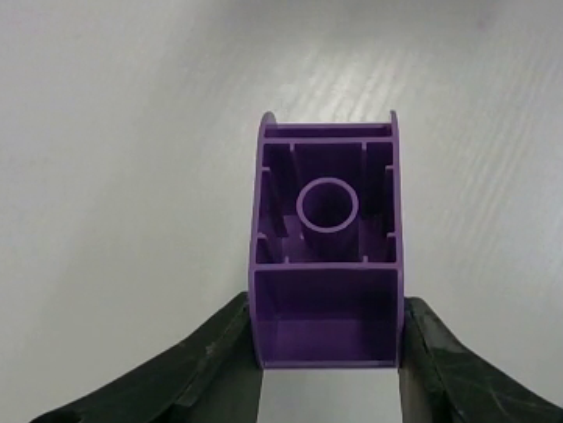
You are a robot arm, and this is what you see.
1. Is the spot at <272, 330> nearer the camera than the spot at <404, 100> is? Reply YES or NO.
YES
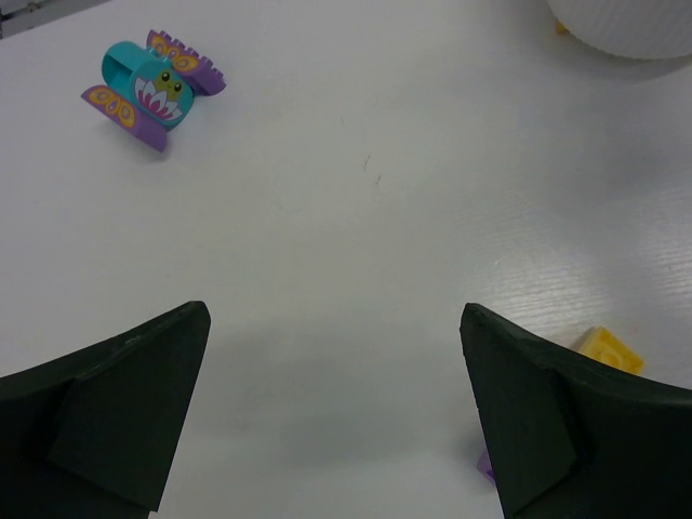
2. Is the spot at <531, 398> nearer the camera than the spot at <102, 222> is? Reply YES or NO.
YES
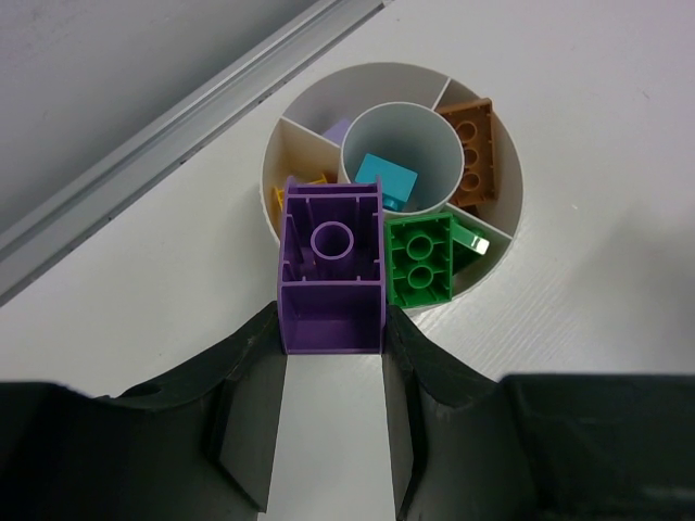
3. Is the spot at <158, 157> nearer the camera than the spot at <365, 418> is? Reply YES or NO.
NO
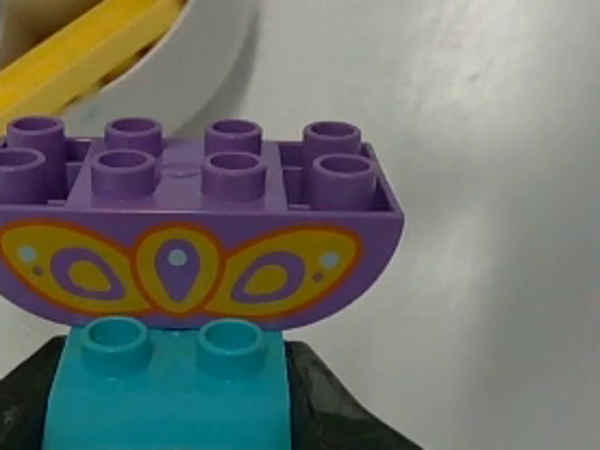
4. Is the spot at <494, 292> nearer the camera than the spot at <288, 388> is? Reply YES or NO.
NO
